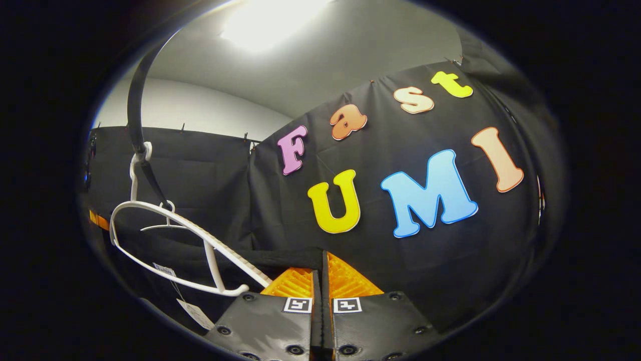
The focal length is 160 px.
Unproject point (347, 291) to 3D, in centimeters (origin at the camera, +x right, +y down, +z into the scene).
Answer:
(1.6, 7.5, 7.8)

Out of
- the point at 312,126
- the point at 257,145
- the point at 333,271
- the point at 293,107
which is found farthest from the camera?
the point at 293,107

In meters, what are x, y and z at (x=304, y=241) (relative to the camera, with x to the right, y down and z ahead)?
(-0.094, 0.349, 0.815)

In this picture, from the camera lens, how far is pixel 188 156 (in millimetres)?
993

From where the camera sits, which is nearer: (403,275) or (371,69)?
(403,275)

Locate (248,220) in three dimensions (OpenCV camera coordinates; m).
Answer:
(-0.571, 0.323, 1.136)

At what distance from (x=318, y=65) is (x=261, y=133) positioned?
59.42 inches

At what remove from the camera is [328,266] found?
108mm

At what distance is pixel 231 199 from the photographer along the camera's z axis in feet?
3.748

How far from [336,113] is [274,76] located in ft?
6.071

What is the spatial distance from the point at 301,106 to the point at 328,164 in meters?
2.349

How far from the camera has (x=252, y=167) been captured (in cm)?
125.7

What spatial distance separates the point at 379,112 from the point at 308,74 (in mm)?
1922

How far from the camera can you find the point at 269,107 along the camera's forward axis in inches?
100.73

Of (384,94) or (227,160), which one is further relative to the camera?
(227,160)

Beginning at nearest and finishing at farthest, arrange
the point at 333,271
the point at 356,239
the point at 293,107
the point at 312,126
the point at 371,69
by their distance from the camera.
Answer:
the point at 333,271 → the point at 356,239 → the point at 312,126 → the point at 371,69 → the point at 293,107

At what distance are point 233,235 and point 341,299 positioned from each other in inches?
49.92

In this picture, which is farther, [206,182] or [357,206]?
[206,182]

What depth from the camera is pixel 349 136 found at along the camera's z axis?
0.815m

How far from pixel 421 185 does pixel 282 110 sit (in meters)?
2.912

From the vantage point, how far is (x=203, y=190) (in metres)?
1.063

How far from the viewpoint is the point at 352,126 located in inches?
32.06

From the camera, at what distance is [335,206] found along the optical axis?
760mm
